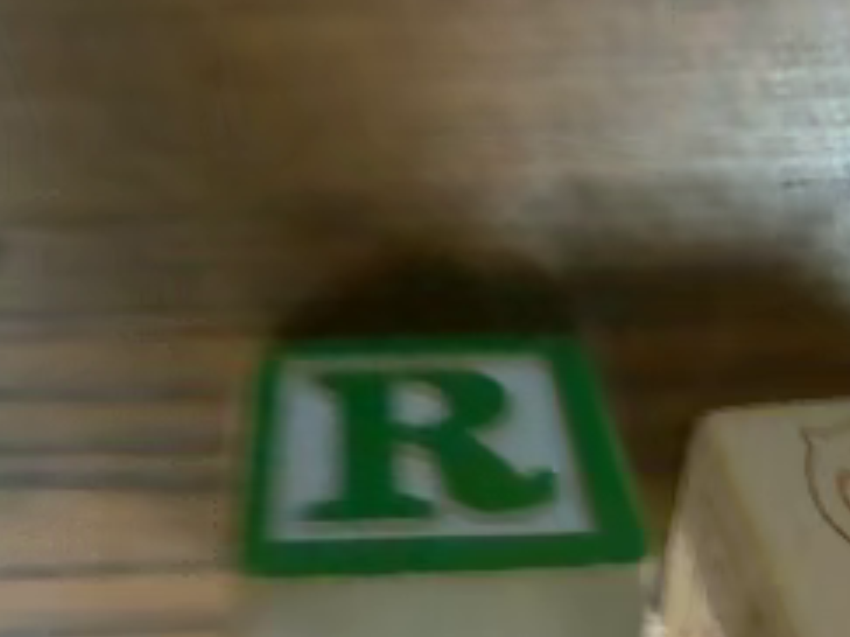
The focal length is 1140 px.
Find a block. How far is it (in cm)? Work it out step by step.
Pixel: (445, 523)
Edges: (251, 596), (642, 582)
Size in the image = sqrt((642 - 251)^2 + (596 - 582)^2) = 391 px
Actual size ≈ 2.7 cm
Depth = focal length * actual size / size in the image = 1140 * 2.7 / 391 = 7.9 cm
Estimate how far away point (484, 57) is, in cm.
8.8
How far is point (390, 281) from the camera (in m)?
0.098
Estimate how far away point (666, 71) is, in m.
0.090
